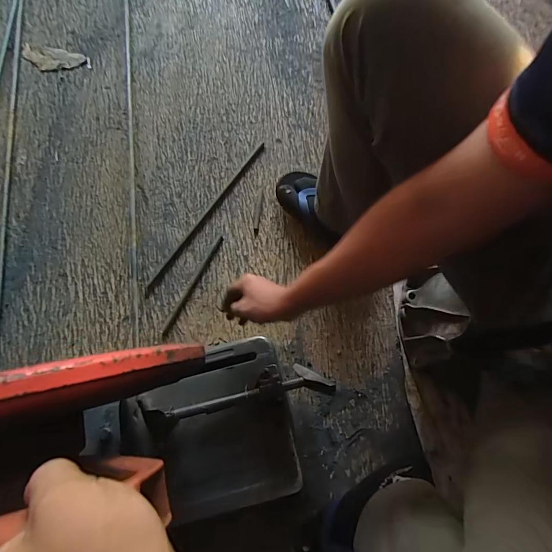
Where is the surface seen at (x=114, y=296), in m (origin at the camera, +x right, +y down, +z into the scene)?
(-0.324, 0.042, 0.702)

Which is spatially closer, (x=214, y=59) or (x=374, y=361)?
(x=374, y=361)

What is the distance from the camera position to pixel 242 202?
2.483ft

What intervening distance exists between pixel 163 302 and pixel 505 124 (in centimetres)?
61.4

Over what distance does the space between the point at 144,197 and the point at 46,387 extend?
598mm

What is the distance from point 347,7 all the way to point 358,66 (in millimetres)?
49

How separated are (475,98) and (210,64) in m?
0.72

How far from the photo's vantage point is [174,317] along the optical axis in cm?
68.5

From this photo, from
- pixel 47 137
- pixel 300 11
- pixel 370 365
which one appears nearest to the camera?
pixel 370 365

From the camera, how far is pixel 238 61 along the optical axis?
0.86 metres

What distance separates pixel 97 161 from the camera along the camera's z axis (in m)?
0.79

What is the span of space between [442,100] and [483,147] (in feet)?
0.23

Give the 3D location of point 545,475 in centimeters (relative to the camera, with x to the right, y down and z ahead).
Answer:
(22.6, 16.8, 29.4)

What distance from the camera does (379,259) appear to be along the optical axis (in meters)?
0.37

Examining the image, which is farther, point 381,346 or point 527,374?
point 381,346

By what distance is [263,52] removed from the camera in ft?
2.82

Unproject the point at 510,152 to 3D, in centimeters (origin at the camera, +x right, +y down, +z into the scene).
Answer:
(16.4, -8.6, 24.4)

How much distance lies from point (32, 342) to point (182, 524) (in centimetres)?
43.7

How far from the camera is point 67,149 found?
0.79 metres

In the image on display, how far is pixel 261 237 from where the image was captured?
2.408 feet

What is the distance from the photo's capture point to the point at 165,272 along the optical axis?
0.71 m

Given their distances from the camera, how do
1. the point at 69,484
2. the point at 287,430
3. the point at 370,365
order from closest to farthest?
the point at 69,484 → the point at 287,430 → the point at 370,365

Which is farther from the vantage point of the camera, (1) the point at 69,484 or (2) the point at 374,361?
(2) the point at 374,361
